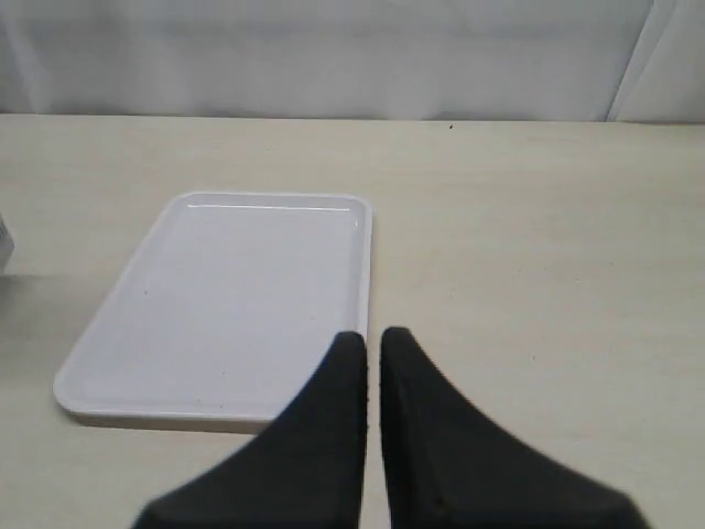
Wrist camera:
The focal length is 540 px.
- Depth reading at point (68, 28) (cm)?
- 66.0 cm
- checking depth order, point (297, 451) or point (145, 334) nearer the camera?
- point (297, 451)
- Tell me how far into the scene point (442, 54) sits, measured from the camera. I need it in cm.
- 65.4 cm
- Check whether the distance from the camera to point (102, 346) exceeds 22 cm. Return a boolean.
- true
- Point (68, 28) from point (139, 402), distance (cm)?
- 52.1 cm
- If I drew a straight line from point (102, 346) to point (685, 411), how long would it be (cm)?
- 38.5 cm
